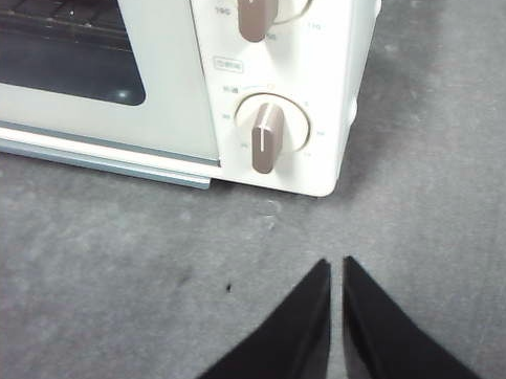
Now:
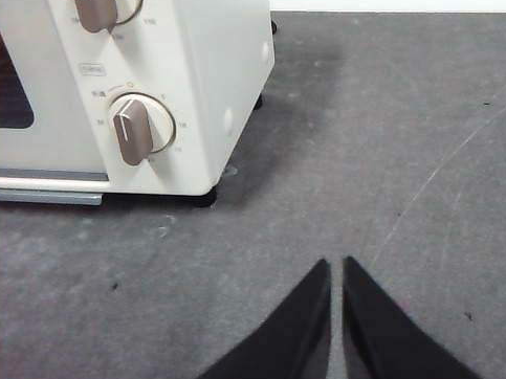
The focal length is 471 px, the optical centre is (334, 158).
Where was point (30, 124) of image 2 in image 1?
[141, 102]
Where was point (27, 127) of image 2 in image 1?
[136, 105]
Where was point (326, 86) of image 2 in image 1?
[427, 39]
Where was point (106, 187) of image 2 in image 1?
[216, 174]
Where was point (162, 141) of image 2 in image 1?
[293, 145]
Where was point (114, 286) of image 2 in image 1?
[228, 287]
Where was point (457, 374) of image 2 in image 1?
on the gripper
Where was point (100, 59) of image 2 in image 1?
[240, 55]
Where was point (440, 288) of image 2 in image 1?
out of view
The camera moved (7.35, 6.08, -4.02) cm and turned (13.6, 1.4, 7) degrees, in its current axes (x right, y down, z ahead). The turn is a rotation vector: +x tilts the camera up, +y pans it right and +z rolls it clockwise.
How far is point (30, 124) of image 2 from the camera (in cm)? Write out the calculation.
In image 1: (141, 102)
Lens distortion: small
Without the rotation = (141, 102) rotated by (-13.6, -1.4, -7) degrees = (128, 239)
Parallax in y = 239 - 124 = 115 px
Pixels from centre = 239 - 158 = 81 px
Depth = (focal length * move down - pixels from centre * move ahead) / parallax = (471 * 6.08 - 81 * (-4.02)) / 115 = (2863.68 - (-325.62)) / 115 = 3189.3 / 115 = 27.7 cm
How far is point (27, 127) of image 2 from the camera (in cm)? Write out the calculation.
In image 1: (136, 105)
Lens distortion: small
Without the rotation = (136, 105) rotated by (-13.6, -1.4, -7) degrees = (123, 243)
Parallax in y = 243 - 127 = 116 px
Pixels from centre = 243 - 158 = 85 px
Depth = (focal length * move down - pixels from centre * move ahead) / parallax = (471 * 6.08 - 85 * (-4.02)) / 116 = (2863.68 - (-341.7)) / 116 = 3205.38 / 116 = 27.6 cm
